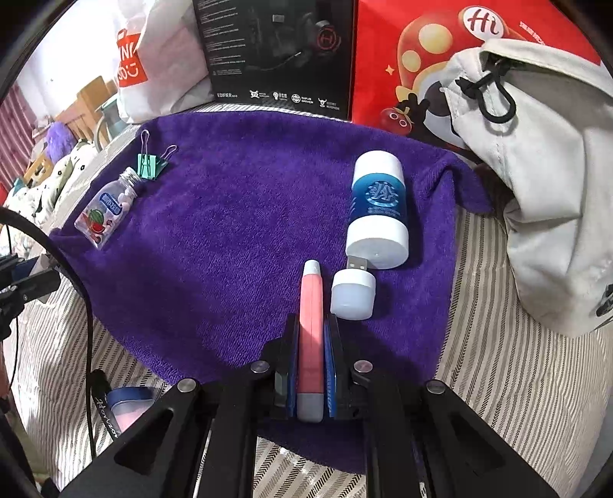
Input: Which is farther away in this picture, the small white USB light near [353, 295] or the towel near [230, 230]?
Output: The towel.
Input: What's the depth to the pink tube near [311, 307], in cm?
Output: 12 cm.
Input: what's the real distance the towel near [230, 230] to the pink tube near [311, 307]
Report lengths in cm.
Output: 8 cm.
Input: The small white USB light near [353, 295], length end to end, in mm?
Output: 34 mm.
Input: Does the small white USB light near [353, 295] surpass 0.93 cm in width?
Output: Yep.
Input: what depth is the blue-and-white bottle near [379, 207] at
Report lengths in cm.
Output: 12 cm.
